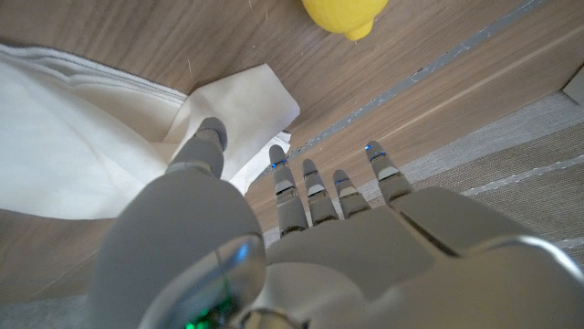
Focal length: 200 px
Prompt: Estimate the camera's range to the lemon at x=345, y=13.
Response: Estimated at 4.9 inches.

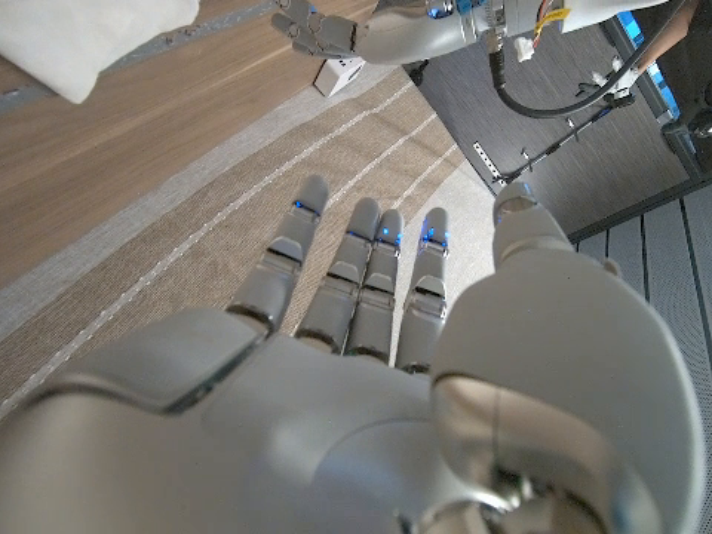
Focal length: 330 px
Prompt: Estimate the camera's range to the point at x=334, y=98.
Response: Estimated at 34.5 inches.

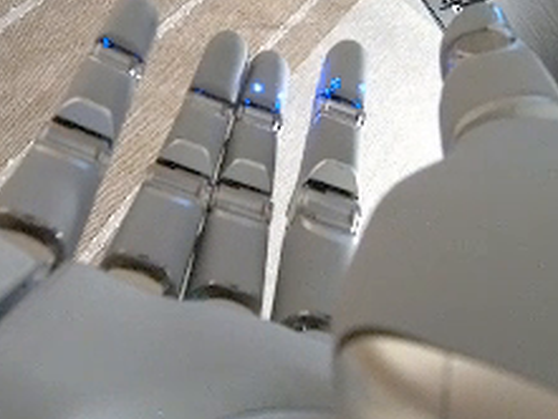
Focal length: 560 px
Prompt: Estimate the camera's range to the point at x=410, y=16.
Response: Estimated at 42.6 inches.

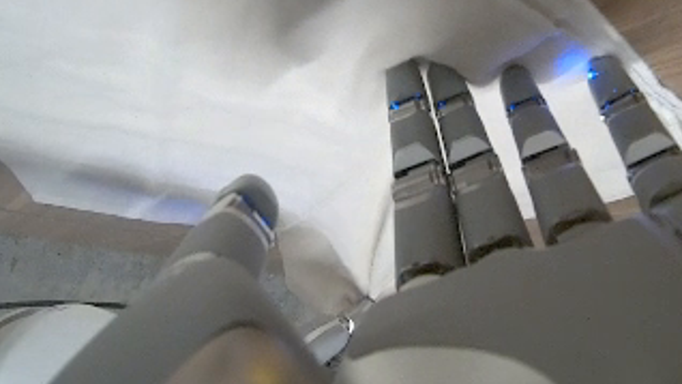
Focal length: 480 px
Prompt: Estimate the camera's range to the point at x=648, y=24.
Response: Estimated at 5.7 inches.

